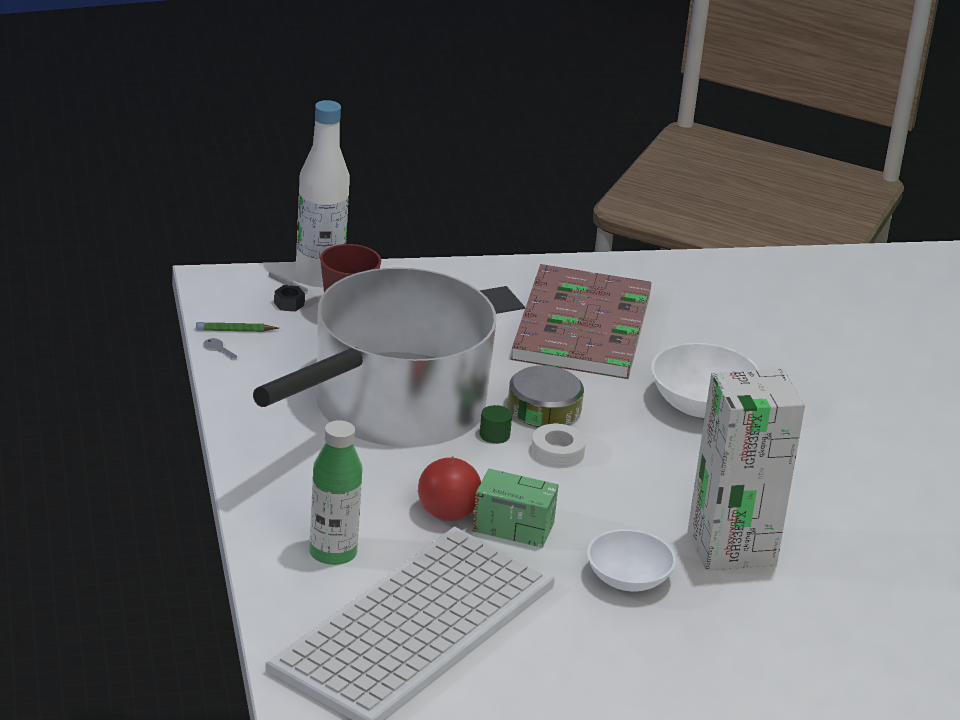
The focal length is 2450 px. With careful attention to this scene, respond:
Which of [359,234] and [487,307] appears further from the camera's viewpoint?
[359,234]

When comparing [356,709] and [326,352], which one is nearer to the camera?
[356,709]

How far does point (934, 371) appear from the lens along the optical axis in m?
2.938

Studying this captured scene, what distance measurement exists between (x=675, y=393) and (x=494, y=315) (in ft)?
0.734

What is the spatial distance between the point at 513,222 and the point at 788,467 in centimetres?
249.7

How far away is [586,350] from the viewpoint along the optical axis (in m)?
2.884

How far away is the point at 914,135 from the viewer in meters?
5.447

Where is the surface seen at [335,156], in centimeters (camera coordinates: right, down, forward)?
(-17.2, -24.2, 291.7)

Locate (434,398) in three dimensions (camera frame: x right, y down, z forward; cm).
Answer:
(-5.0, 4.2, 268.7)

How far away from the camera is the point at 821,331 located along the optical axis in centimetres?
299.6

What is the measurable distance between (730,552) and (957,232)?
2663 mm

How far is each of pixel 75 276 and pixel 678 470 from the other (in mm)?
2192

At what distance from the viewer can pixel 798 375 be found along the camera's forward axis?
2.906 meters

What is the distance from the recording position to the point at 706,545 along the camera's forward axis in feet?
8.388

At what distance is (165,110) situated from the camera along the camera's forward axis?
5269 mm

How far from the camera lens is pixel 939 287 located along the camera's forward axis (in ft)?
10.208

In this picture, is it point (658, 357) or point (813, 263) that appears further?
point (813, 263)
